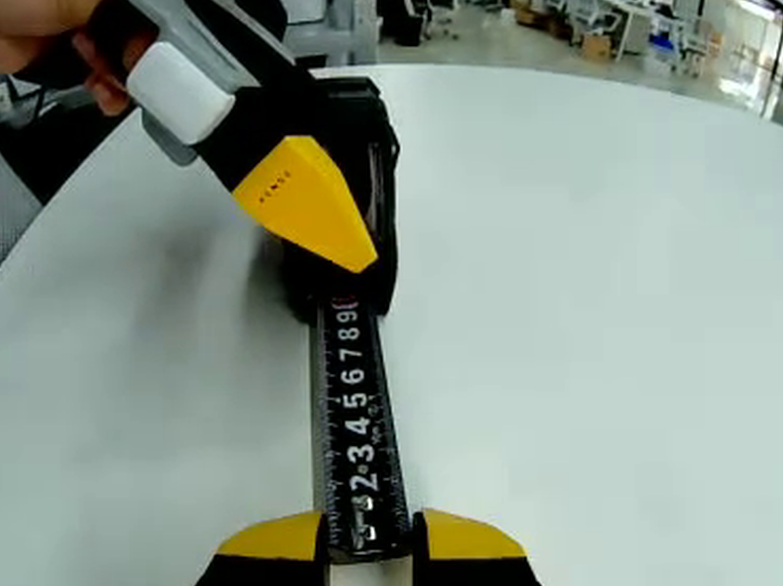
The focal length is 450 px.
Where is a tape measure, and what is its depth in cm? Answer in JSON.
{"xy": [354, 419], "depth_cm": 13.2}
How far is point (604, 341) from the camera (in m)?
0.18
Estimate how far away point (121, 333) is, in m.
0.19
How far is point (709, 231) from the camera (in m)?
0.25
